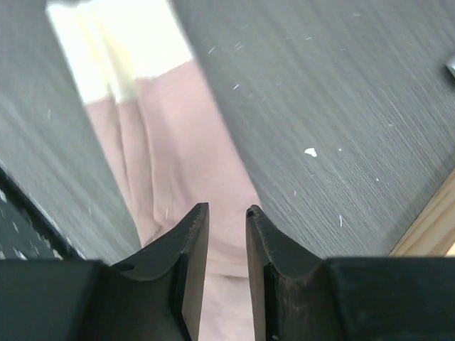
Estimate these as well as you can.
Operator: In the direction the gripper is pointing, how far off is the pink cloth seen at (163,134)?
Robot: about 86 mm
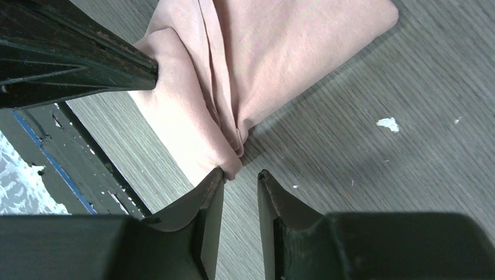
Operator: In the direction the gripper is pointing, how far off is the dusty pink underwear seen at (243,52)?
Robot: about 33 mm
